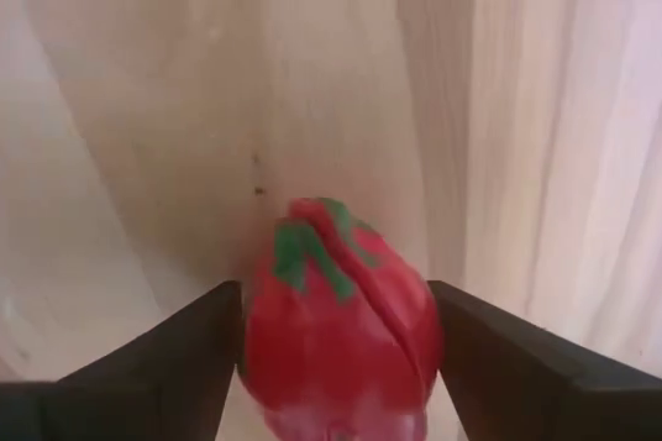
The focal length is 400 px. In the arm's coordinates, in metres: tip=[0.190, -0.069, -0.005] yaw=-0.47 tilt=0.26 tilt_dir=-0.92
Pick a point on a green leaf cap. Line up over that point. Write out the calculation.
Green leaf cap: pixel (293, 253)
Going straight down, the gripper lands at: (339, 294)
Gap right in the picture ≈ -0.015 m
Gap up in the picture ≈ 0.020 m
Picture right, in the arm's axes = (cos(yaw), sin(yaw)) = (cos(-0.47), sin(-0.47)) = (0.892, -0.453)
Picture up, in the arm's axes = (-sin(yaw), cos(yaw)) = (0.453, 0.892)
Move = gap right * picture right + gap up * picture up = -0.015 * (0.892, -0.453) + 0.020 * (0.453, 0.892) = (-0.004, 0.025) m
Goal = tip + move = (0.190, -0.069) + (-0.004, 0.025) = (0.186, -0.044) m
Distance to move = sqrt((-0.004)^2 + 0.025^2) = 0.025 m
Lined up before moving (within 0.02 m)? 0.025 >= 0.02, so no
